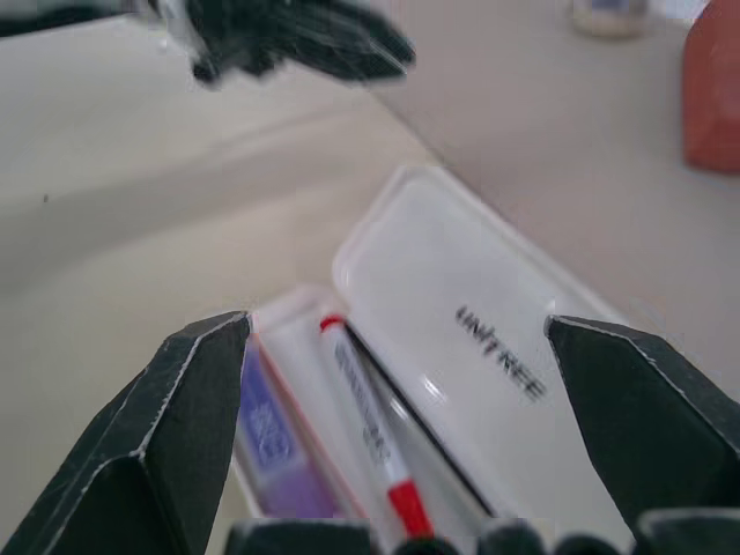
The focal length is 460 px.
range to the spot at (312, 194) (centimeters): 33
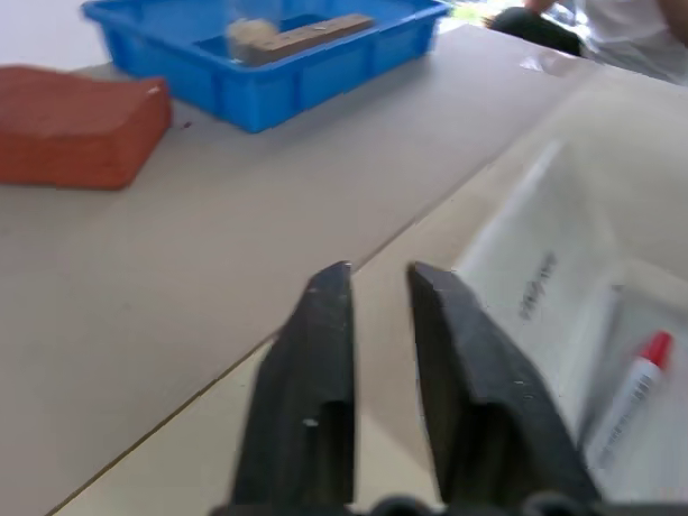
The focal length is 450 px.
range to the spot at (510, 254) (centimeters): 20
